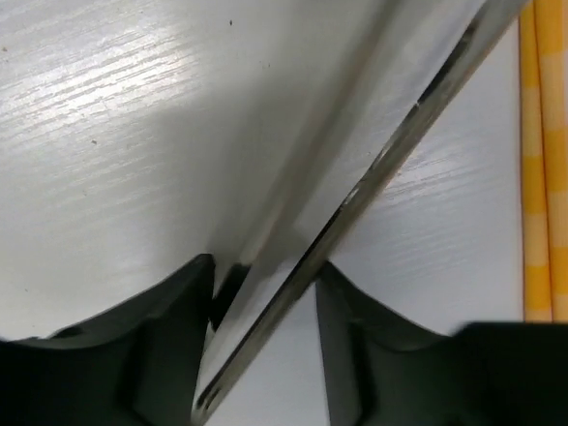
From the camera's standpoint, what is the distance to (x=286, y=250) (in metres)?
0.153

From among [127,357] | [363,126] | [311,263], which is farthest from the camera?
[311,263]

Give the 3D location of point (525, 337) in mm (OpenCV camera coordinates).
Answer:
(21, 11, 33)

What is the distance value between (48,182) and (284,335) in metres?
0.113

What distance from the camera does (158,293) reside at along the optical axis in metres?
0.102

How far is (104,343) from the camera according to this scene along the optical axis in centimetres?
6.4

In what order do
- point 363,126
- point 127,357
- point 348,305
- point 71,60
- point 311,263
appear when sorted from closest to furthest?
point 127,357 → point 348,305 → point 71,60 → point 363,126 → point 311,263

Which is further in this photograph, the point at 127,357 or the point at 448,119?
the point at 448,119

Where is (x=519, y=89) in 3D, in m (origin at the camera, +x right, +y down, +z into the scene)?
(0.085, -0.045, 0.139)

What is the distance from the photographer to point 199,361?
0.127m

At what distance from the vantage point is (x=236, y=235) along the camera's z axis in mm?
148

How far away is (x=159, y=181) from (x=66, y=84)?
0.041 metres

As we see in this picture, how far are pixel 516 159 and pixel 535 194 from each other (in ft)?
0.056

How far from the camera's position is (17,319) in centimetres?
15.0

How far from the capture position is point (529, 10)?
4.96 inches

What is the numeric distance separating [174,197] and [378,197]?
78 mm

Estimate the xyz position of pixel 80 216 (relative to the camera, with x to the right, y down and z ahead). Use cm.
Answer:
(-7.4, 0.1, 13.6)

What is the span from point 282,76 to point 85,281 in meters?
0.108

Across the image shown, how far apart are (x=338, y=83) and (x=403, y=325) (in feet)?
0.274

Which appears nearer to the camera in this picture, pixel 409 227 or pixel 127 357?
pixel 127 357

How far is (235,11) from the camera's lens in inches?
4.61

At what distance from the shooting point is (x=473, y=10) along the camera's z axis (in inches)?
4.96
